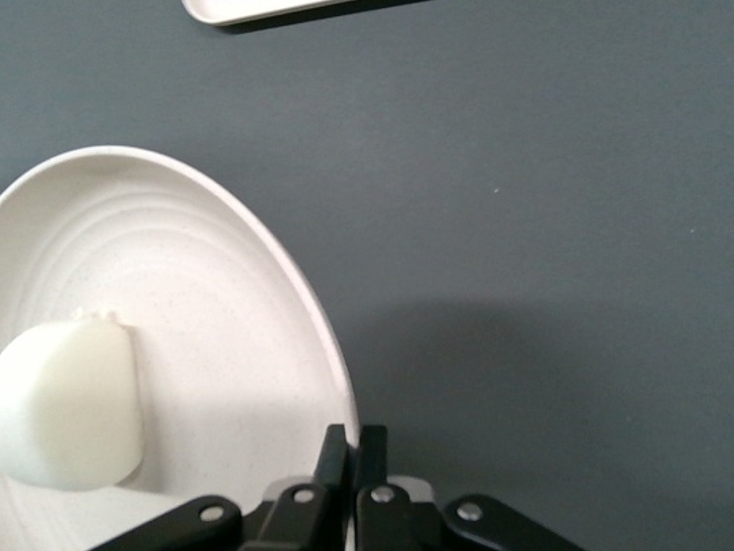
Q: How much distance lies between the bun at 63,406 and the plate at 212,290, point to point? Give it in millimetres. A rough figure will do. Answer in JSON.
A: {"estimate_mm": 60}
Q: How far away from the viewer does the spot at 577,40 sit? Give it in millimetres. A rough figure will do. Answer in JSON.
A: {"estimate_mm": 297}
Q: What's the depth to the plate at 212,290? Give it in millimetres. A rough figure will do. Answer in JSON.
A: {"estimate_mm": 183}
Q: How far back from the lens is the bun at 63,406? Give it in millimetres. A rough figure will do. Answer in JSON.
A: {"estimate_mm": 173}
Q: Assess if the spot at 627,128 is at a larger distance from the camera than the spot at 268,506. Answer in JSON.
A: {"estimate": true}
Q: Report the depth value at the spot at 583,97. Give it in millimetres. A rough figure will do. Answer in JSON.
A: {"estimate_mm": 296}
